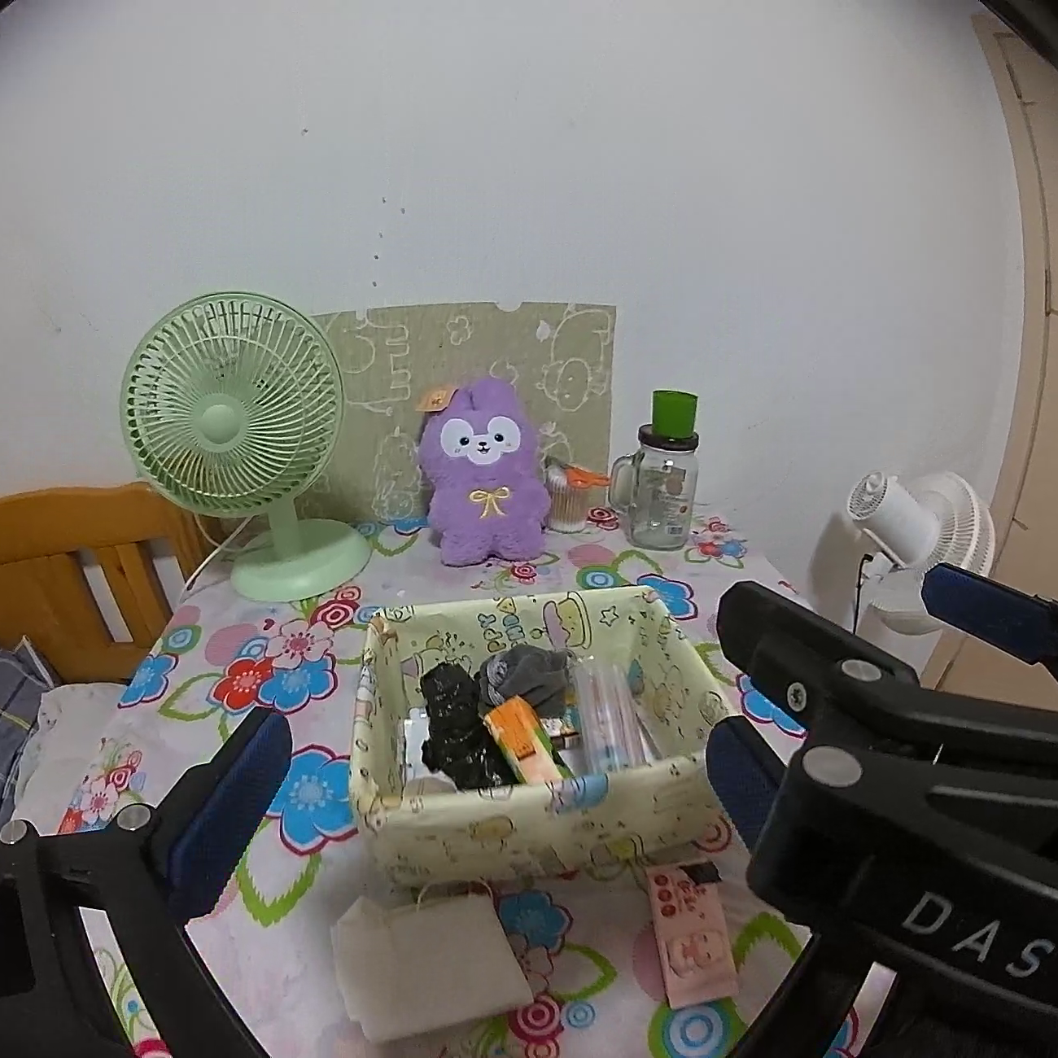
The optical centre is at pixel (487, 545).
1. Hey, could you tell me where the green fan sits relative to the gripper camera? Give me x, y, z in mm, with the axes defined as x right, y down, z forward.
[-220, -141, 357]
2. Write the position of the green lid relative to the camera as x, y, z, in mm, using the axes x right, y down, z forward.
[196, -174, 509]
3. With the camera at the origin and axes x right, y down, z forward, what are the coordinates of the purple plush in mm?
[-24, -132, 549]
